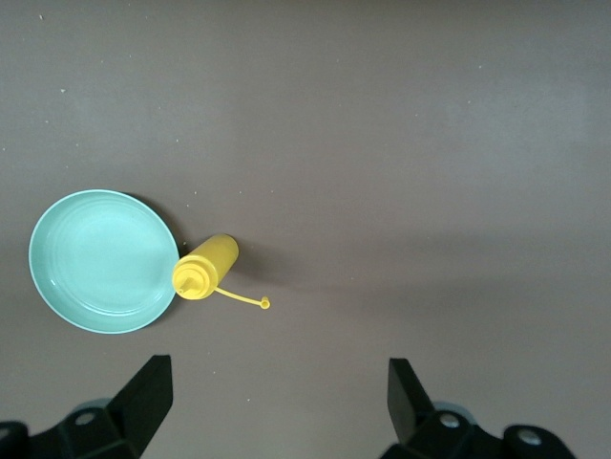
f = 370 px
lateral correction for the round mint-green plate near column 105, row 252: left
finger-to-yellow plastic squeeze bottle gap: 23.1 centimeters
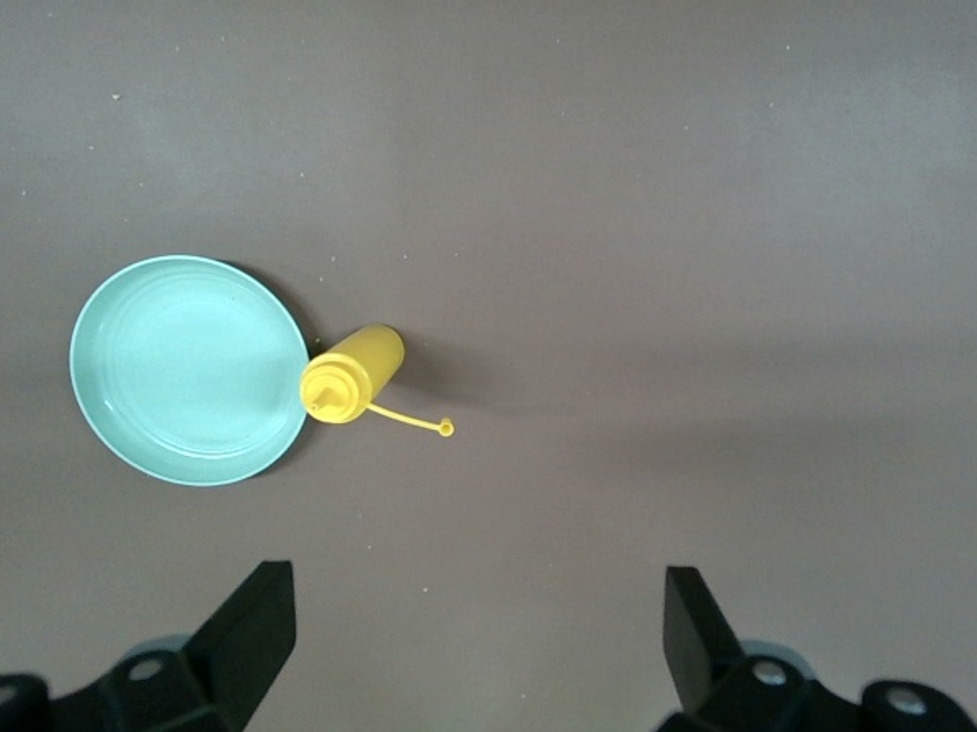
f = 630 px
lateral correction for the yellow plastic squeeze bottle: left
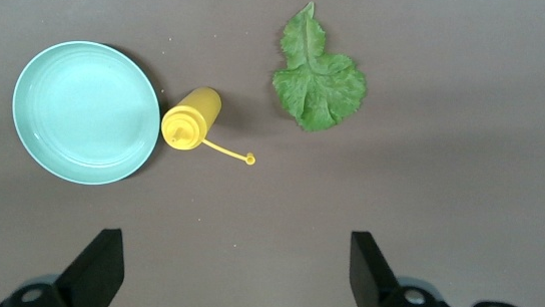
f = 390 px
lateral correction for the green lettuce leaf: right
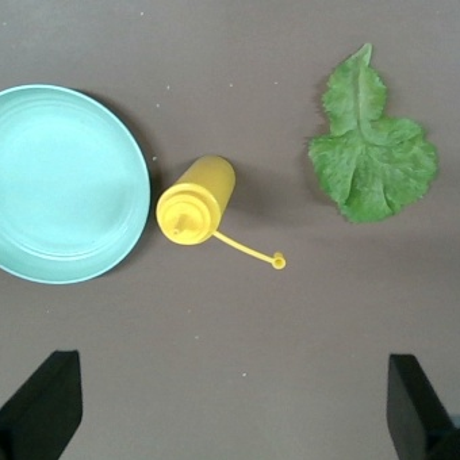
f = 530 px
lateral correction for the green lettuce leaf: right
